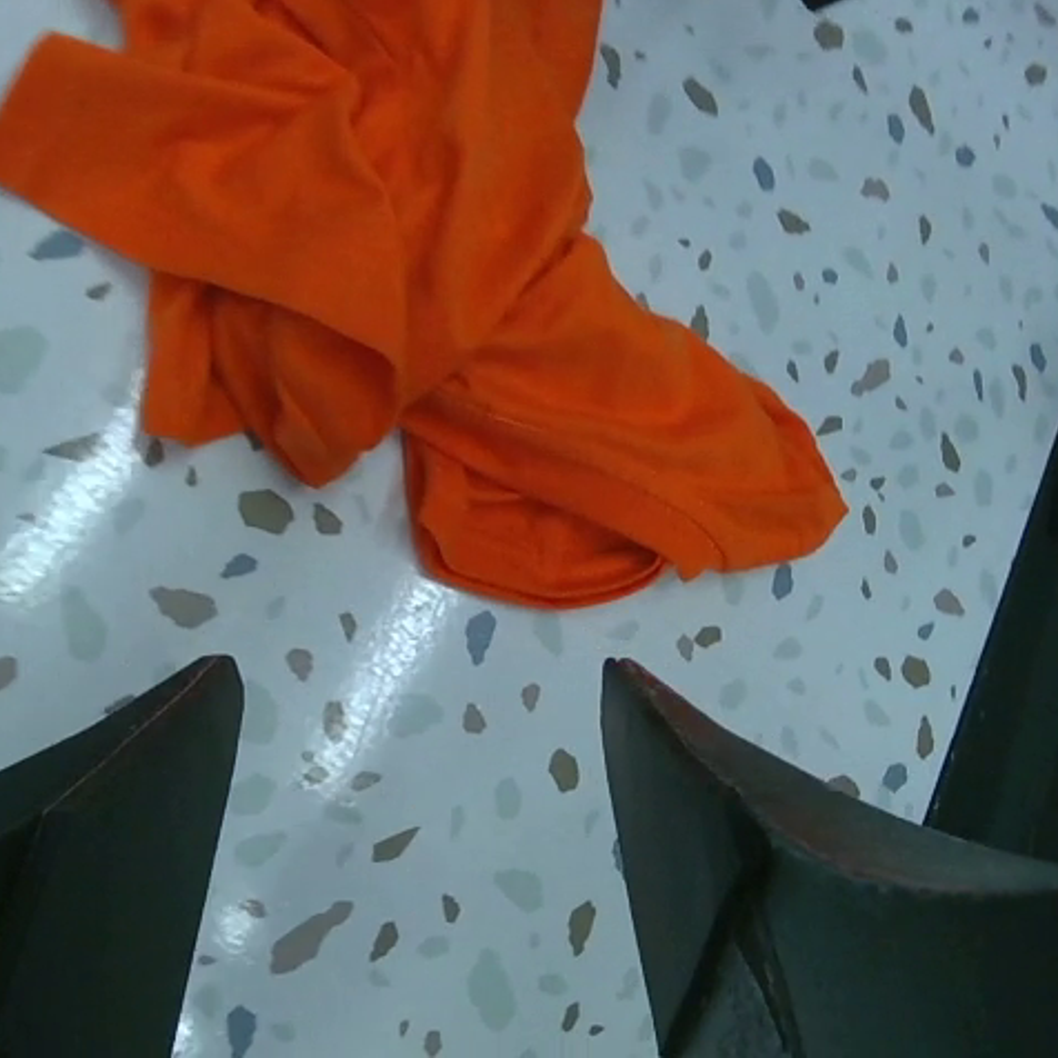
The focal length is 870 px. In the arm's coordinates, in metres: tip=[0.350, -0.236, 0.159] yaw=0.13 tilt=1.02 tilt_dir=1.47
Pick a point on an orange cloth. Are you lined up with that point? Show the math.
Orange cloth: pixel (341, 174)
Spot straight below the gripper: (273, 664)
Gap right in the image ≈ 0.006 m
Gap up in the image ≈ 0.145 m
Image right, in the arm's axes = (cos(yaw), sin(yaw)) = (cos(0.13), sin(0.13)) = (0.992, 0.130)
Image up, in the arm's axes = (-sin(yaw), cos(yaw)) = (-0.130, 0.992)
Move = gap right × image right + gap up × image up = 0.006 × (0.992, 0.130) + 0.145 × (-0.130, 0.992) = (-0.013, 0.145) m
New position = tip + move = (0.350, -0.236) + (-0.013, 0.145) = (0.337, -0.091) m
Length of the move = √((-0.013)² + 0.145²) = 0.146 m
Lined up (within 0.02 m)? 0.146 ≥ 0.02, so no
